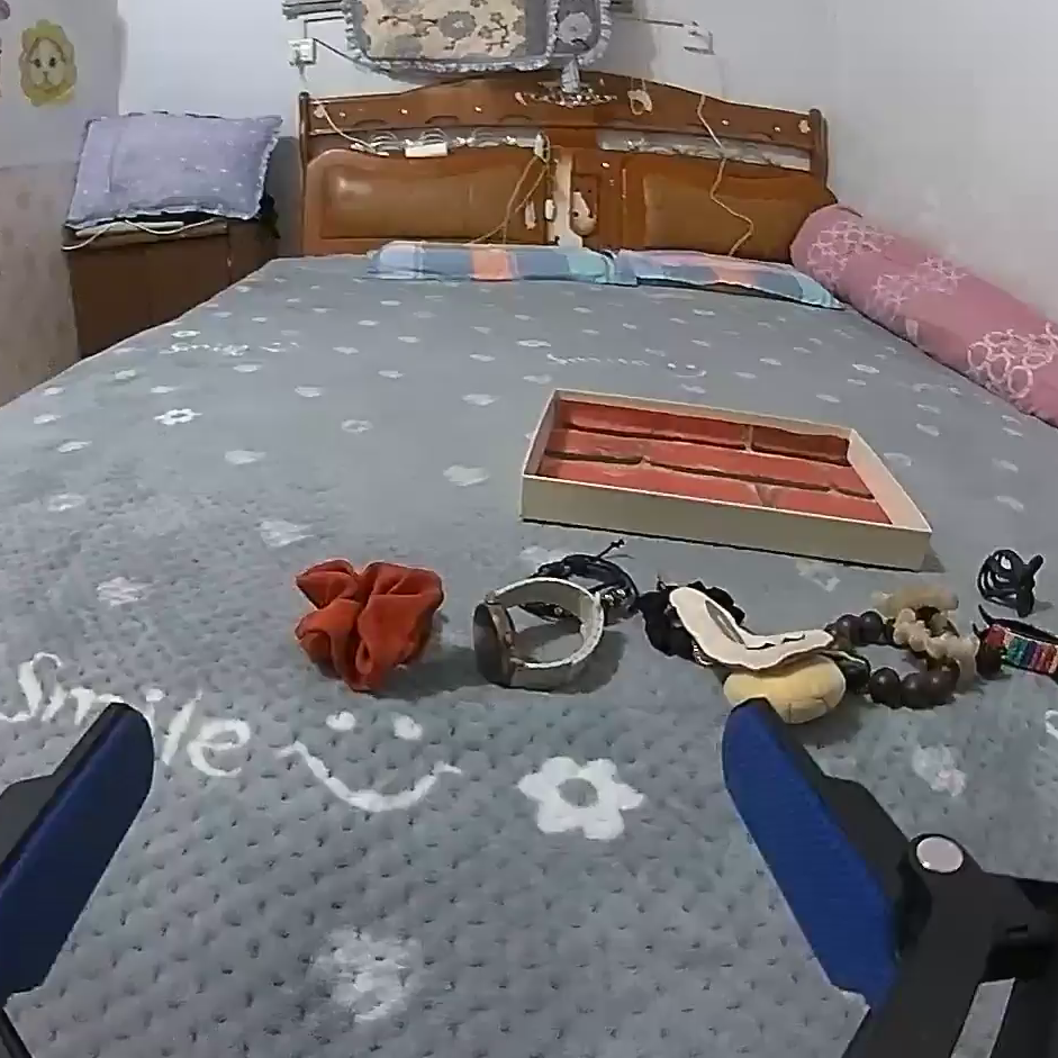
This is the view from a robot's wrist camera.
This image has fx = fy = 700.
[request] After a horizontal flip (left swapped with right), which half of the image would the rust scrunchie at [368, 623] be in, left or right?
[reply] right
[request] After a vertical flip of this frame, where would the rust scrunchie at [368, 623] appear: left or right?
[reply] left
